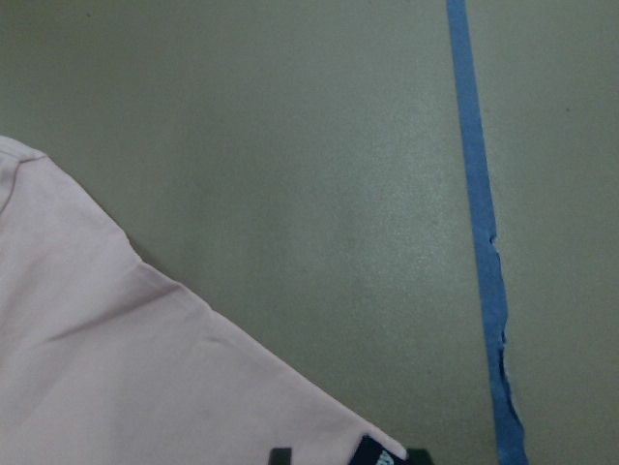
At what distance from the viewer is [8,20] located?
27.4 centimetres

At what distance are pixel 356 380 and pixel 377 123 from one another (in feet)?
0.397

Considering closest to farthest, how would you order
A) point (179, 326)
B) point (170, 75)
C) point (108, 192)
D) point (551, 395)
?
point (551, 395) < point (179, 326) < point (108, 192) < point (170, 75)

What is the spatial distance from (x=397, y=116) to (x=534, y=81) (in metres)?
0.071

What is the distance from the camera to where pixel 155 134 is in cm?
22.7

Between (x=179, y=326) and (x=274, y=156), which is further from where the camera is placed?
(x=274, y=156)

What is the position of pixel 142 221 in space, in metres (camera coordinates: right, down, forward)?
(-0.077, -0.004, 0.206)

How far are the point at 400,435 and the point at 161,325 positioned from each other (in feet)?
0.336

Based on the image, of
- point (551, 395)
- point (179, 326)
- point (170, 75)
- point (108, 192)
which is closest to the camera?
point (551, 395)

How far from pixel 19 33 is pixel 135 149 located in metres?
0.126

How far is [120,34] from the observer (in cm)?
26.1

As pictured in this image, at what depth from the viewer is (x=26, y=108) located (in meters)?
0.242

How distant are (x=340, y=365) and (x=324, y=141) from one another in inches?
4.15

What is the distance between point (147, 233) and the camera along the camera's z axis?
203mm

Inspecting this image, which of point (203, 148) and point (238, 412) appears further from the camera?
point (203, 148)

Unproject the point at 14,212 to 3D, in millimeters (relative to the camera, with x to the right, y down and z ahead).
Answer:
(-139, -9, 210)

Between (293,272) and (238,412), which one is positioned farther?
(293,272)

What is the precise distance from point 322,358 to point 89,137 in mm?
164

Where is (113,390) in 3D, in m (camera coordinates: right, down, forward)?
(-0.077, 0.062, 0.174)

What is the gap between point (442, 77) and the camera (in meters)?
0.229

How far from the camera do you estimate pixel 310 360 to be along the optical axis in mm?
173

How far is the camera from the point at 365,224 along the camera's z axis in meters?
0.197

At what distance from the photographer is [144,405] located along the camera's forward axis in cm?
17.1
